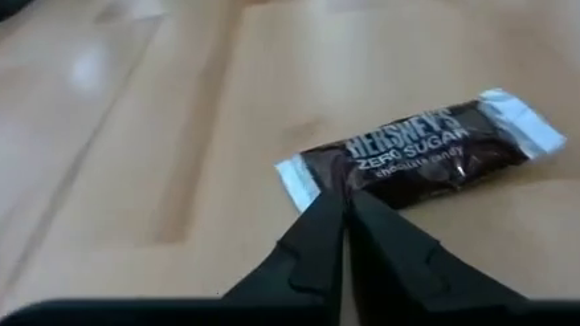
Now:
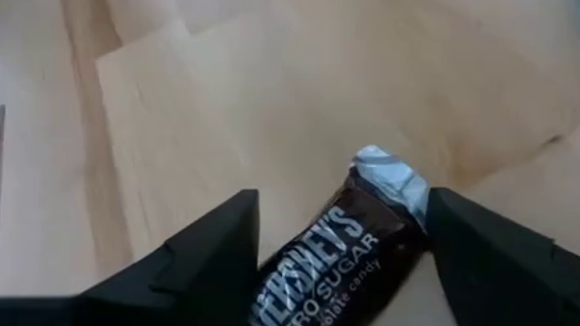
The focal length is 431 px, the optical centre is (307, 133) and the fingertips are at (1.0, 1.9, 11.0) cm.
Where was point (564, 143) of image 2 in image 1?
out of view
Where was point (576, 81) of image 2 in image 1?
out of view
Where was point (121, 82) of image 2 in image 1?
[257, 25]
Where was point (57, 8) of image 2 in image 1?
out of view
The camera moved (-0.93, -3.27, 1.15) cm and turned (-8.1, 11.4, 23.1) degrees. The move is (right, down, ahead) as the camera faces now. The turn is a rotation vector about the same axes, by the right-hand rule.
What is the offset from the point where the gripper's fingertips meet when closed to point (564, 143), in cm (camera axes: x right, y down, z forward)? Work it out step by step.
In image 1: out of view, so can't triangulate
Depth by eye ~ 9.6 cm
Right of the camera = (x - centre x) * depth / focal length = (564 - 307) * 9.6 / 431 = 5.7 cm
Down from the camera = (y - centre y) * depth / focal length = (143 - 133) * 9.6 / 431 = 0.2 cm
Offset = (right, down, depth) - fingertips = (5.7, 0.2, 9.6) - (1.0, 1.9, 11.0) = (4.7, -1.7, -1.4) cm
Between the fingers? no
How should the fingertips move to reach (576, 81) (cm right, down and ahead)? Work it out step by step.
In image 1: out of view, so can't triangulate
Depth by eye ~ 11.0 cm
Right of the camera ~ 7.0 cm
Down from the camera ~ -1.4 cm
Offset = (right, down, depth) - fingertips = (7.0, -1.4, 11.0) - (1.0, 1.9, 11.0) = (6.0, -3.3, 0.0) cm
Between the fingers? no
